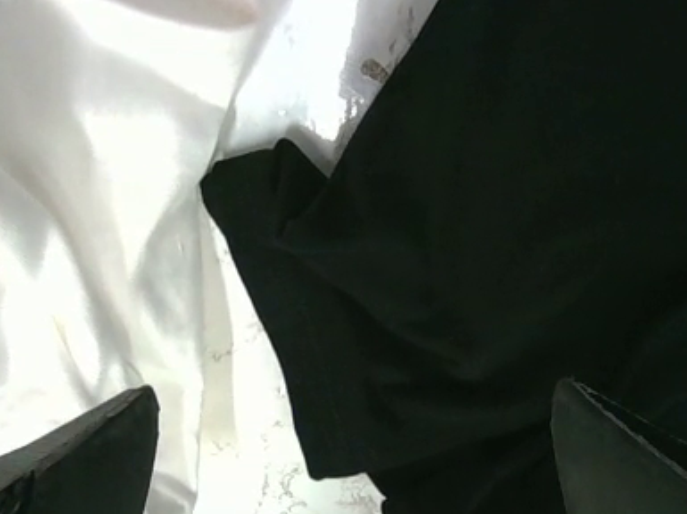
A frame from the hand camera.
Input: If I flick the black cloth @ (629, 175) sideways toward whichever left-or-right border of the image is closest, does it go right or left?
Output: Right.
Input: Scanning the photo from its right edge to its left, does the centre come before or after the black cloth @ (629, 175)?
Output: After.
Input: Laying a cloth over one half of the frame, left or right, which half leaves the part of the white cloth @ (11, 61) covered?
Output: Left.
